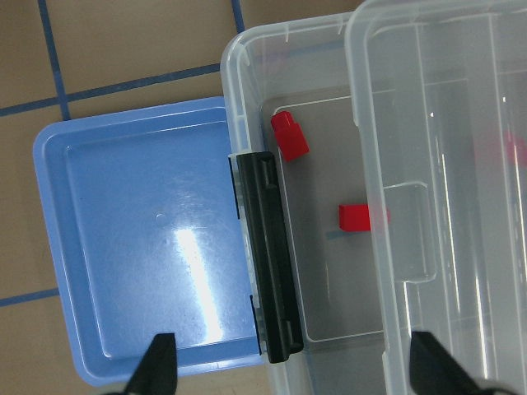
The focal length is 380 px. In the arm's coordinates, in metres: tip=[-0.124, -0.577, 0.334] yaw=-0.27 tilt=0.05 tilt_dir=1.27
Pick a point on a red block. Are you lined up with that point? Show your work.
Red block: at (290, 136)
Where the gripper would land: (280, 256)
Offset right in the image ≈ 0.018 m
Offset up in the image ≈ 0.115 m
Image right, in the arm's axes = (cos(yaw), sin(yaw)) = (cos(-0.27), sin(-0.27)) = (0.964, -0.267)
Image up, in the arm's axes = (-sin(yaw), cos(yaw)) = (0.267, 0.964)
Move = offset right * image right + offset up * image up = 0.018 * (0.964, -0.267) + 0.115 * (0.267, 0.964) = (0.048, 0.106) m
New position = tip + move = (-0.124, -0.577) + (0.048, 0.106) = (-0.076, -0.471) m
Length of the move = sqrt(0.048^2 + 0.106^2) = 0.116 m
Lined up (within 0.02 m)? 0.116 >= 0.02, so no
